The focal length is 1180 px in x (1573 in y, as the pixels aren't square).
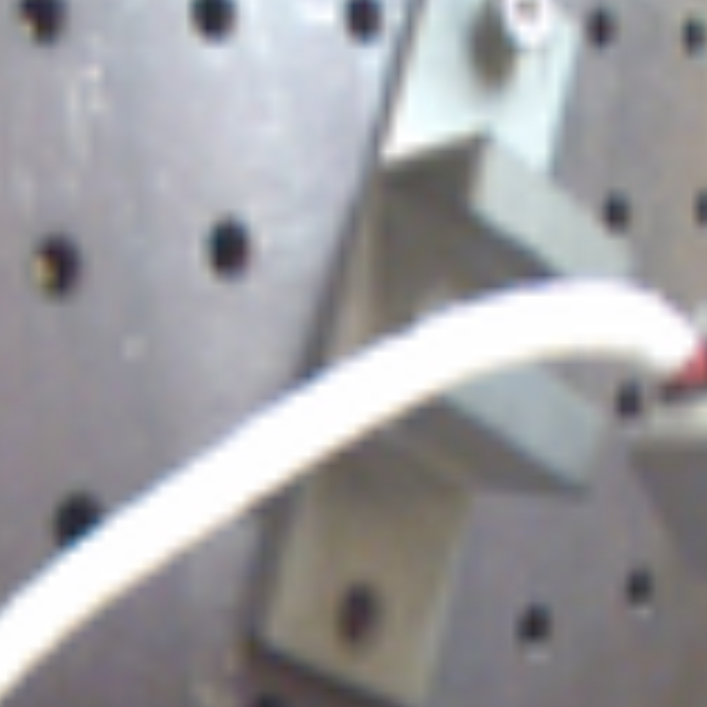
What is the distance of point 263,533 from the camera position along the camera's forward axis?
16.3 centimetres

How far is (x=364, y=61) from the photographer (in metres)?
0.172

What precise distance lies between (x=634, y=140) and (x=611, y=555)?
0.180ft

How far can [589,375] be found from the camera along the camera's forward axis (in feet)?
0.640

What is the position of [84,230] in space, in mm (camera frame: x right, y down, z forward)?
(-34, -12, 148)

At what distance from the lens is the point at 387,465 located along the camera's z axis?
0.169 meters

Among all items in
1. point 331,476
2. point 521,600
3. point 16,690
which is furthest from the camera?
point 521,600

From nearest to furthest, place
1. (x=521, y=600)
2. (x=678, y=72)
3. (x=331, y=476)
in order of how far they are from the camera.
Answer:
1. (x=331, y=476)
2. (x=521, y=600)
3. (x=678, y=72)

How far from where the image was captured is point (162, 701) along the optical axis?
0.500ft

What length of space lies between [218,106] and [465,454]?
0.049 metres

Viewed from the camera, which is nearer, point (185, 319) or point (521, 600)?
point (185, 319)

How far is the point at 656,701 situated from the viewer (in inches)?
8.03

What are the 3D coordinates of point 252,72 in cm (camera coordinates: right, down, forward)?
(-1.4, -2.9, 16.2)

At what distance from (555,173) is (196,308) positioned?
0.067 m

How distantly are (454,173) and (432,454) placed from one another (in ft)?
0.102

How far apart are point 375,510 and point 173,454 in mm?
31

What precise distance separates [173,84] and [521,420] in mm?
57

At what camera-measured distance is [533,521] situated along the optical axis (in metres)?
0.188

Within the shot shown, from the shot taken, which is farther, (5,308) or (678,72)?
(678,72)

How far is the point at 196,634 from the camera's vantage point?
0.510ft

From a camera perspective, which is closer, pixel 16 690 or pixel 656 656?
pixel 16 690

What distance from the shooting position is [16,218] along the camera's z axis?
14.3 cm

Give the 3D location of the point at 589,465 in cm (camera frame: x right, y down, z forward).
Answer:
(3.2, 1.1, 15.7)
